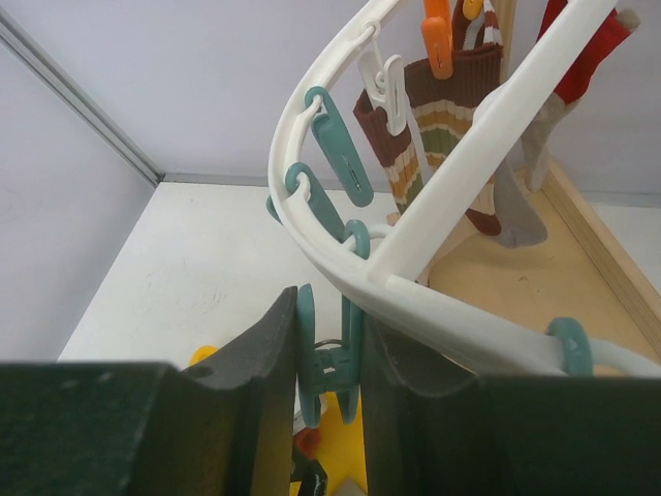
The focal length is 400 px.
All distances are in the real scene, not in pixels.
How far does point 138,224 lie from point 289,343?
33.00 inches

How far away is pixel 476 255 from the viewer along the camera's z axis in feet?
1.871

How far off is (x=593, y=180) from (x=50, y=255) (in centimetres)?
91.0

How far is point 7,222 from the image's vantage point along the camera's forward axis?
664 mm

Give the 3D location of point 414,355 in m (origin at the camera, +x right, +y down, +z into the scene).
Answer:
(0.018, 0.022, 0.086)

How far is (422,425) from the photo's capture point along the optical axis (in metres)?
0.051

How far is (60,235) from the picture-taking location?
746 mm

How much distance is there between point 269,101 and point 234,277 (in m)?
0.291

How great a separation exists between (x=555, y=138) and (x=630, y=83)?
0.102 metres

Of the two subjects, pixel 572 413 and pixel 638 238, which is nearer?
pixel 572 413

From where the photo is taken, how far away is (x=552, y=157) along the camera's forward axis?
558 millimetres

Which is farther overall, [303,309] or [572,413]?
[303,309]

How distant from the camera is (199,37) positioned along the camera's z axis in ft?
1.819

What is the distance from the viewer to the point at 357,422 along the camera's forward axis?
493 mm

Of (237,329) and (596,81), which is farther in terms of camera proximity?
(237,329)

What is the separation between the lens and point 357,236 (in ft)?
0.416

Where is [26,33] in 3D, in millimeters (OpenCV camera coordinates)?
(-486, -349, 636)
